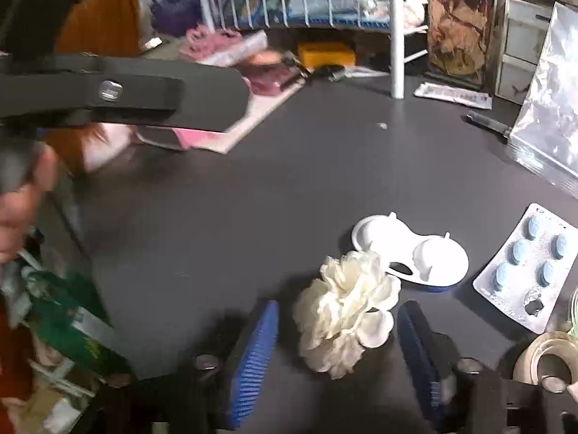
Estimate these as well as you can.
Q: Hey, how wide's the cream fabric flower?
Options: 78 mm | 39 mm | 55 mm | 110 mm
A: 55 mm
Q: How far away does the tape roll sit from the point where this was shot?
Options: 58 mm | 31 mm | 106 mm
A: 106 mm
